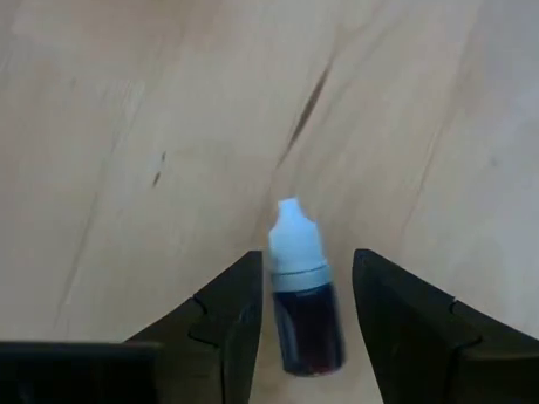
**Considering the location of the blue-labelled bottle at x=307, y=317, what displacement along the camera's left/right, up/down and forward/back would the white cap at x=299, y=268 need to reach it? Give it in cm.**
right: 0.2 cm / down: 1.4 cm / back: 0.2 cm

**From what you can see, is the white cap at x=299, y=268 too wide to fit between fingers opened to 3 cm? Return a boolean.**
false

